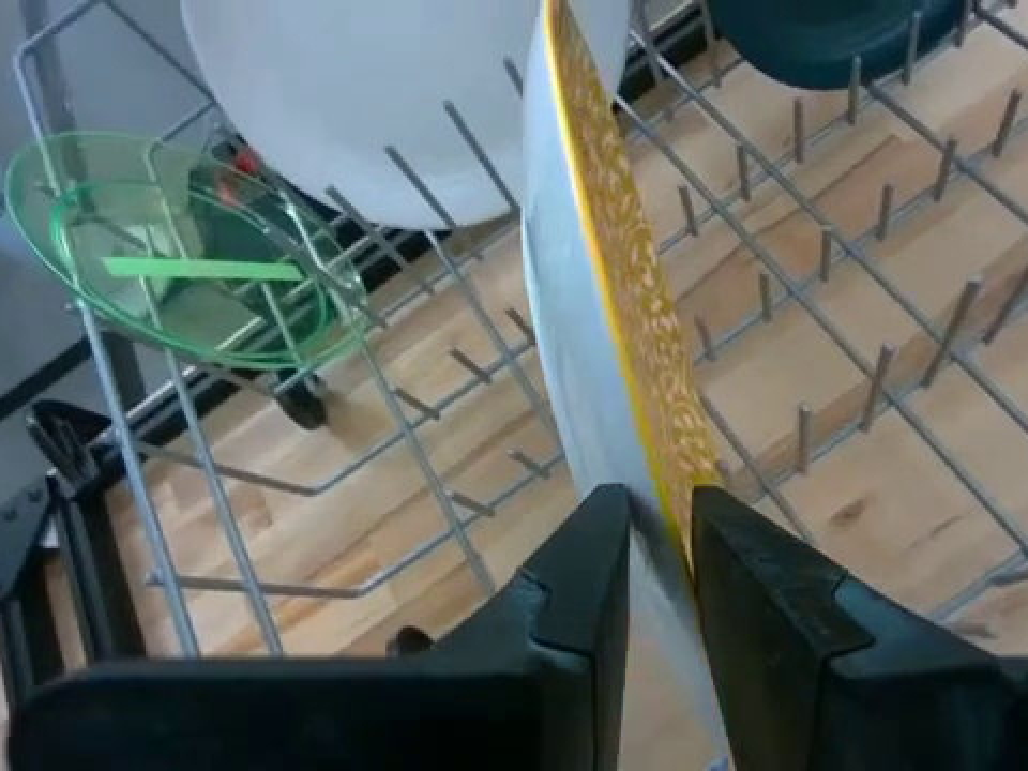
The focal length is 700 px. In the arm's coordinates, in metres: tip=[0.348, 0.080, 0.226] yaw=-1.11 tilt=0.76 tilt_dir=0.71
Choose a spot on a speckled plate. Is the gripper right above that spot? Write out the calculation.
Speckled plate: pixel (613, 341)
Spot straight below the gripper: (661, 512)
Error right in the picture ≈ -0.004 m
Error up in the picture ≈ 0.023 m
Picture right, in the arm's axes = (cos(yaw), sin(yaw)) = (cos(-1.11), sin(-1.11)) = (0.445, -0.896)
Picture up, in the arm's axes = (-sin(yaw), cos(yaw)) = (0.896, 0.445)
Move = error right × picture right + error up × picture up = -0.004 × (0.445, -0.896) + 0.023 × (0.896, 0.445) = (0.019, 0.014) m
Goal = tip + move = (0.348, 0.080) + (0.019, 0.014) = (0.367, 0.094) m
Length of the move = √(0.019² + 0.014²) = 0.024 m
Lined up (within 0.02 m)? 0.024 ≥ 0.02, so no
